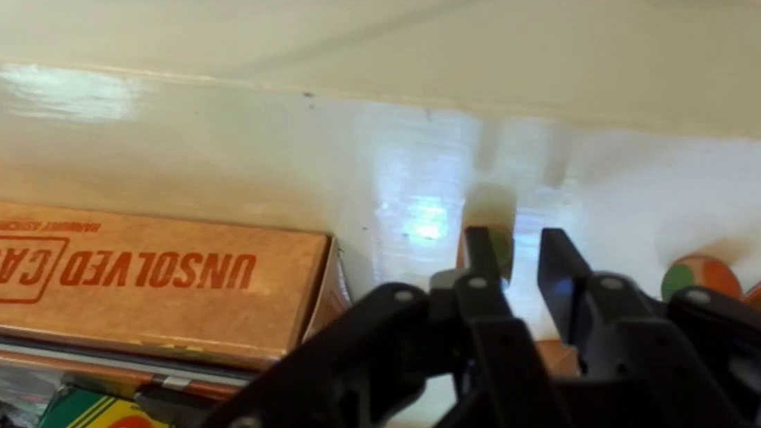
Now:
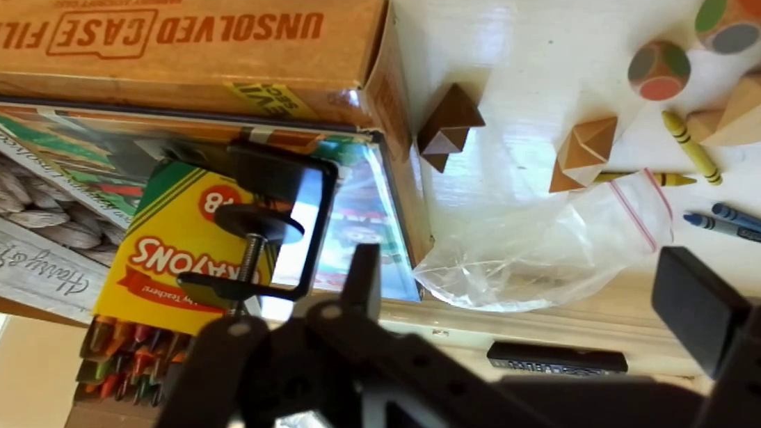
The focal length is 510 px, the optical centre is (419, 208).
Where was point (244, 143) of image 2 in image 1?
[155, 391]
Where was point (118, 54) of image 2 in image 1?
[11, 296]
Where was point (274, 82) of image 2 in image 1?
[189, 344]
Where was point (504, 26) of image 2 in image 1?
hidden
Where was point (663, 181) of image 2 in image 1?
hidden
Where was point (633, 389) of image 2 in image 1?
on the gripper
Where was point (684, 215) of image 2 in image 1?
hidden
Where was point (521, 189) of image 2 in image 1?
hidden
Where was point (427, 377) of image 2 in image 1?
on the gripper
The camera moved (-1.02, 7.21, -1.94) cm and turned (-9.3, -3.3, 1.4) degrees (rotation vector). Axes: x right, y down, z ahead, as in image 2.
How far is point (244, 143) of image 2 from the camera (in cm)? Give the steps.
Same point in image 1: (155, 391)
Lens distortion: small
Without the rotation = (155, 391) rotated by (9.3, 3.3, -1.4) degrees = (205, 304)
Disparity in y = 304 - 143 = 161 px
Pixels from centre = 304 - 208 = 96 px
Depth = (focal length × move down - pixels from centre × move ahead) / disparity = (510 × 7.21 - 96 × (-1.94)) / 161 = (3677.1 - (-186.24)) / 161 = 3863.34 / 161 = 24.0 cm
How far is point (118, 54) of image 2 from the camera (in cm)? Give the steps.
Same point in image 1: (11, 296)
Lens distortion: small
Without the rotation = (11, 296) rotated by (9.3, 3.3, -1.4) degrees = (64, 219)
Disparity in y = 219 - 54 = 165 px
Pixels from centre = 219 - 208 = 11 px
Depth = (focal length × move down - pixels from centre × move ahead) / disparity = (510 × 7.21 - 11 × (-1.94)) / 165 = (3677.1 - (-21.34)) / 165 = 3698.44 / 165 = 22.4 cm
